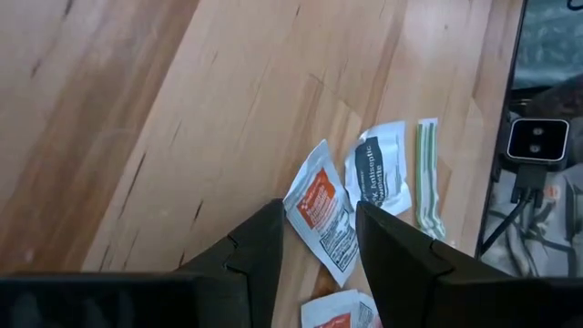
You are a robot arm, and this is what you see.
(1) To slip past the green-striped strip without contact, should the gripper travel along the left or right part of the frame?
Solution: left
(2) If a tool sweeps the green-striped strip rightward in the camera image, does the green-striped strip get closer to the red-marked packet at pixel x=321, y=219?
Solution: no
